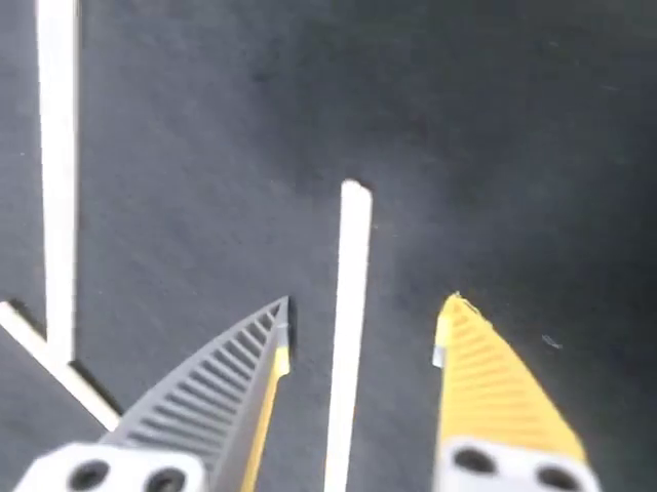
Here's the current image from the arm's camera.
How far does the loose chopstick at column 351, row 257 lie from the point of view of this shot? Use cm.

16.0 cm.

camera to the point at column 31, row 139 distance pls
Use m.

About 0.158 m.

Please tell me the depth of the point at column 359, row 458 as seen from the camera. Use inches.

About 7.3 in from the camera.

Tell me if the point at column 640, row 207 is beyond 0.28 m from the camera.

No.

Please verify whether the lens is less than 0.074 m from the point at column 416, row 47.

No.

